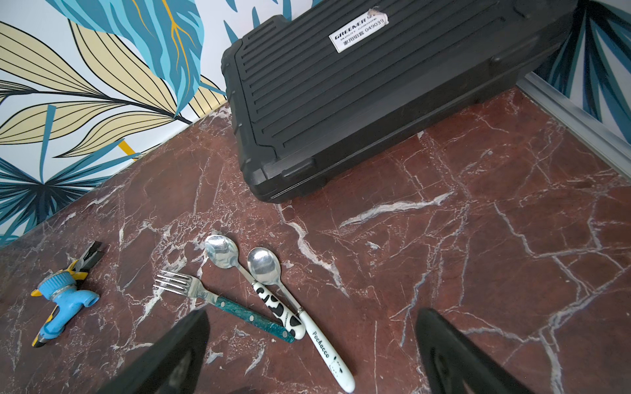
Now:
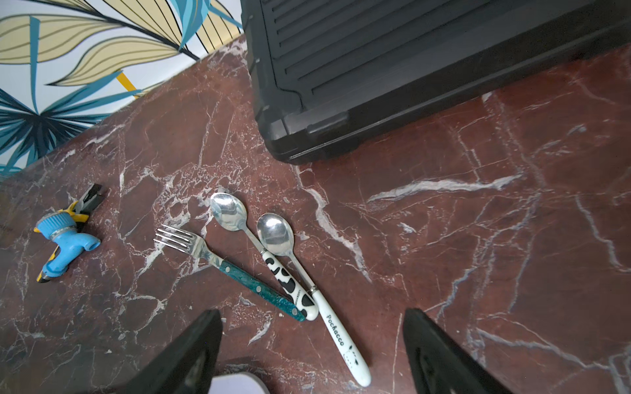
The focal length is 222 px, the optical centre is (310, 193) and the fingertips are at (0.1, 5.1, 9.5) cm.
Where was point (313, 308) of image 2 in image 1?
[300, 327]
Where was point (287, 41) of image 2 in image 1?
[262, 109]
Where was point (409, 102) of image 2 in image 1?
[360, 145]
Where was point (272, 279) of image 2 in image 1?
[263, 307]
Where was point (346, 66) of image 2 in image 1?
[308, 124]
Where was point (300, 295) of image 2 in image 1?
[288, 316]
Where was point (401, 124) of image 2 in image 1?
[358, 161]
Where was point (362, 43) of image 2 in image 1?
[318, 107]
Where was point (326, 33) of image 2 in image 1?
[291, 101]
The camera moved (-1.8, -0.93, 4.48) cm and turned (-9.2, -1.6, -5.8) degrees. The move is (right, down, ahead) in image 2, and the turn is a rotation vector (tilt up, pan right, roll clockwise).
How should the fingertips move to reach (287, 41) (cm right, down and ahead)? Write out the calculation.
In image 1: (262, 109)
Lens distortion: small, but non-square pixels can throw off triangulation
Estimated depth ≈ 22.1 cm
Right of the camera ≈ -2.3 cm
Down from the camera ≈ -14.1 cm
From the fingertips = (right, down, depth) - fingertips = (-2.3, -14.1, 22.1) - (0.1, 5.1, 9.5) = (-2.4, -19.2, 12.6) cm
Would the fingertips close on that exact spot? no
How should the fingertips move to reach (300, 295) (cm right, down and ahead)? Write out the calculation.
In image 1: (288, 316)
Lens distortion: small
Without the rotation = (288, 316) rotated by (9.2, 1.6, 5.8) degrees = (286, 270)
Parallax in y = 270 - 295 = -25 px
Pixels from centre = 270 - 193 = 77 px
Depth = (focal length * move down - pixels from centre * move ahead) / parallax = (222 * (-0.93) - 77 * 4.48) / (-25) = (-206.46 - 344.96) / (-25) = -551.42 / (-25) = 22.1 cm
Right of the camera ≈ -1.0 cm
Down from the camera ≈ 9.4 cm
From the fingertips = (right, down, depth) - fingertips = (-1.0, 9.4, 22.1) - (0.1, 5.1, 9.5) = (-1.1, 4.3, 12.6) cm
Would the fingertips close on that exact spot? no
